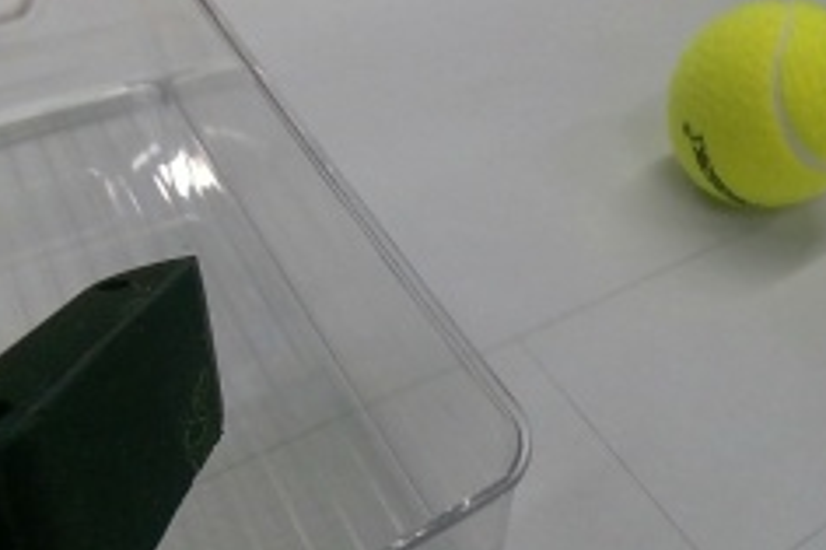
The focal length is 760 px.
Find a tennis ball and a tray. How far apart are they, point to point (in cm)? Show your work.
Tennis ball: at (771, 106), depth ≈ 22.6 cm
Tray: at (33, 138), depth ≈ 26.8 cm
Gap in the image plane ≈ 24.7 cm
Depth gap = 26.8 − 22.6 = 4.2 cm
Total distance = √(gap in the image plane² + depth gap²) = √(24.7² + 4.2²) = 25.1 cm
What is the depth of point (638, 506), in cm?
19.4
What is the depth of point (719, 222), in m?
0.266
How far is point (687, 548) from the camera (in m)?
0.188
